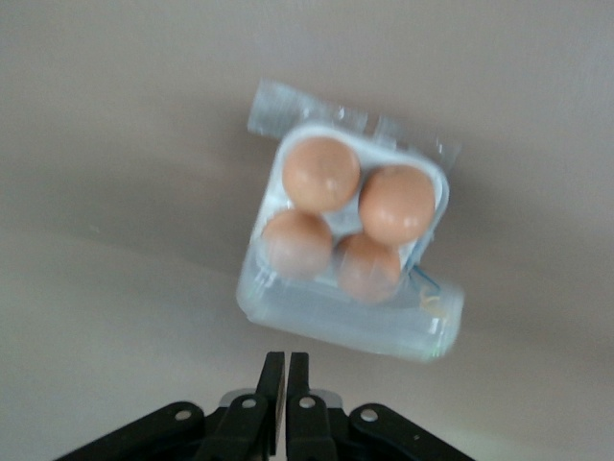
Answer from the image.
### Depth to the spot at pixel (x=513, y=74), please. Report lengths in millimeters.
Somewhere near 212 mm.

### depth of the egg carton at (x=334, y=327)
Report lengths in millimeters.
Depth: 272 mm.

